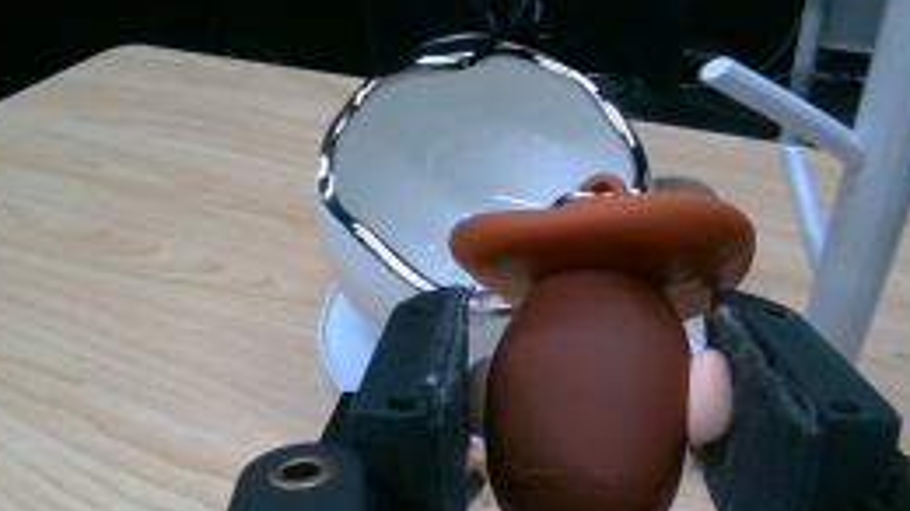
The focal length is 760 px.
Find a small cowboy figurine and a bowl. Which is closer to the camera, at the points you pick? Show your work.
Small cowboy figurine: pixel (610, 264), depth: about 8.3 cm
Bowl: pixel (470, 134), depth: about 34.0 cm
Comparison: 8.3 < 34.0
Answer: small cowboy figurine
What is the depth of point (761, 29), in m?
1.904
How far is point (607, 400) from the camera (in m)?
0.075
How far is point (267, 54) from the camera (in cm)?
158.3
